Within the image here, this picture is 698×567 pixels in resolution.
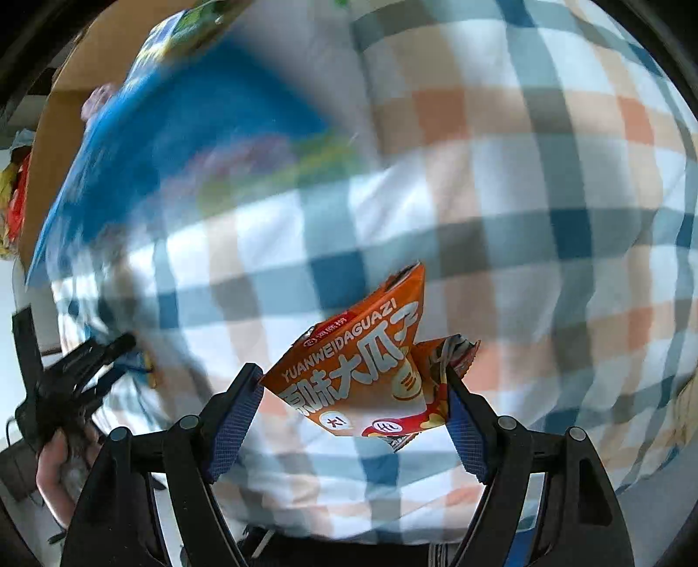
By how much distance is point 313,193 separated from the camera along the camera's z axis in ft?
0.447

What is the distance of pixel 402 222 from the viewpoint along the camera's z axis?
0.127 meters

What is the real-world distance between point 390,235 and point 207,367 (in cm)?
16.1

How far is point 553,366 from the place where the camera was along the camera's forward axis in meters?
0.118

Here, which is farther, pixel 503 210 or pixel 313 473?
pixel 313 473

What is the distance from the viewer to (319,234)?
0.459 ft

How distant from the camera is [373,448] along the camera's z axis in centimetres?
15.9

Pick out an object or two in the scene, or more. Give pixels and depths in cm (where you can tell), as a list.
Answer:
- orange snack bag (371, 370): 9.2 cm
- box (61, 109)
- plaid cloth (545, 196): 10.5 cm

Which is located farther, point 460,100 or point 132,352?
point 132,352

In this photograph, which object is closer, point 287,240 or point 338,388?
point 338,388

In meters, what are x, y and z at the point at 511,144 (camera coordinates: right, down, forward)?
(0.082, -0.075, 0.104)

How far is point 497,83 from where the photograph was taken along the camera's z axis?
96mm

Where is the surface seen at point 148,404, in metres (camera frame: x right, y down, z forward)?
(-0.226, 0.125, 0.223)

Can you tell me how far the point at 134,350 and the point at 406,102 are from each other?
316mm

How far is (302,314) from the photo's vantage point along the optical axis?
5.94 inches

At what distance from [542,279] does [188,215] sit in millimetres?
222

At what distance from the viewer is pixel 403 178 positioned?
123 millimetres

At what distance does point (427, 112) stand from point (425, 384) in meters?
0.128
